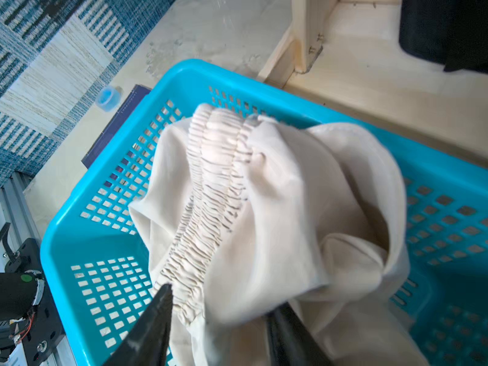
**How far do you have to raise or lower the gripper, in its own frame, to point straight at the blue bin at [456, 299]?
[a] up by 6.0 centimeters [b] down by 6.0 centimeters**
b

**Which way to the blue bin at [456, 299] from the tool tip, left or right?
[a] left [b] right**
b

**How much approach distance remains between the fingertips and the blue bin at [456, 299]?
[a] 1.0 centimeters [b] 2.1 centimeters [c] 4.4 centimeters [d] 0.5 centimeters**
c

